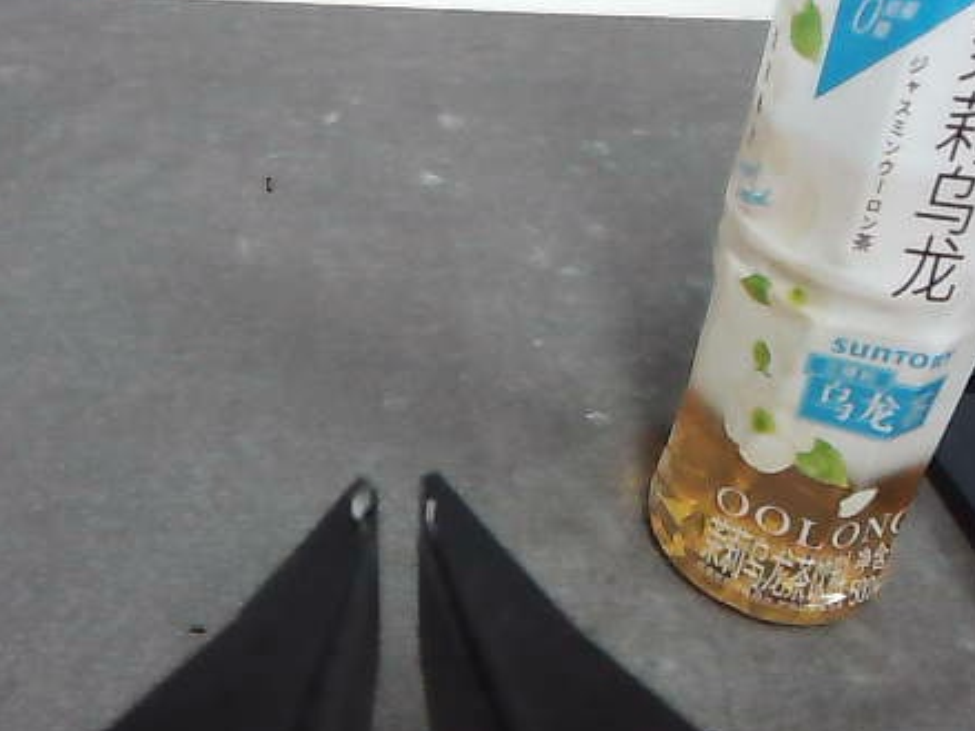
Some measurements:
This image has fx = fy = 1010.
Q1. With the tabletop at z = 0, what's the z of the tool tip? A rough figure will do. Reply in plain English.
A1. The tool tip's height over the tabletop is 5 in.

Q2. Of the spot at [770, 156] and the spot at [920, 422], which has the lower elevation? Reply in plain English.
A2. The one that's lower is the spot at [920, 422].

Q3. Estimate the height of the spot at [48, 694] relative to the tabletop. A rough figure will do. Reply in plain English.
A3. Relative to the tabletop, the height of the spot at [48, 694] is 0 in.

